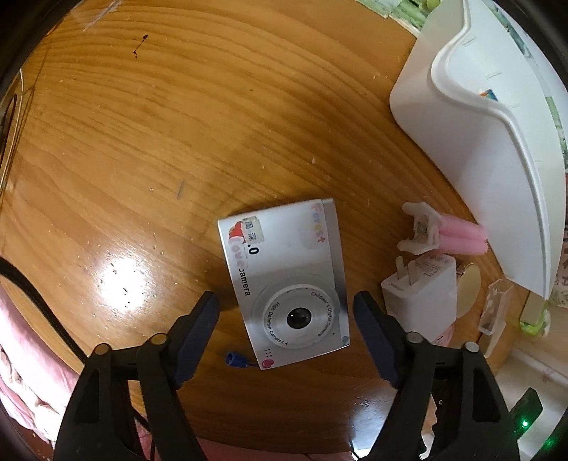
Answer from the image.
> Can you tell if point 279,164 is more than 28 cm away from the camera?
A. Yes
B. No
B
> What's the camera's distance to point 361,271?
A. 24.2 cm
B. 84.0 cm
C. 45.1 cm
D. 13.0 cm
D
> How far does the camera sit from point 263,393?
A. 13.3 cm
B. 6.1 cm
A
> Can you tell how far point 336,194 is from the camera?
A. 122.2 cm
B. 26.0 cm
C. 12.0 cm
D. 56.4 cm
C
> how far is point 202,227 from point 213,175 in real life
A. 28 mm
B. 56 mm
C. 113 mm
A
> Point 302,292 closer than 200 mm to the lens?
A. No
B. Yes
B
